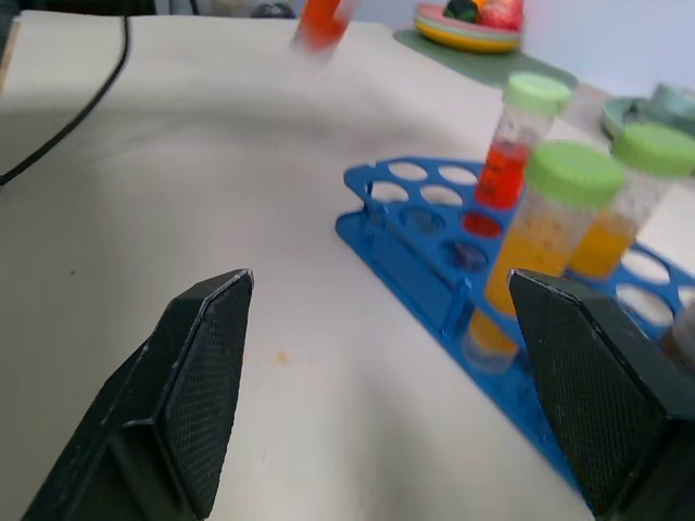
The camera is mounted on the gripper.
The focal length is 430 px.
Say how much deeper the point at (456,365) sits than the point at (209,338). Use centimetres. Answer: 16.5 cm.
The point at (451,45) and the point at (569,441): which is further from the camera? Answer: The point at (451,45).
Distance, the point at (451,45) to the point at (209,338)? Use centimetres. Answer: 78.5 cm.
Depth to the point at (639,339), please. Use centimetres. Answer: 6.7 cm.
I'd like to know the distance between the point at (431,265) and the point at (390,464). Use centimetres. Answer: 10.2 cm.
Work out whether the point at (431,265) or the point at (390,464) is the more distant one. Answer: The point at (431,265).
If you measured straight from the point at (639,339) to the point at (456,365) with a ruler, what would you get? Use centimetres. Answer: 17.7 cm.
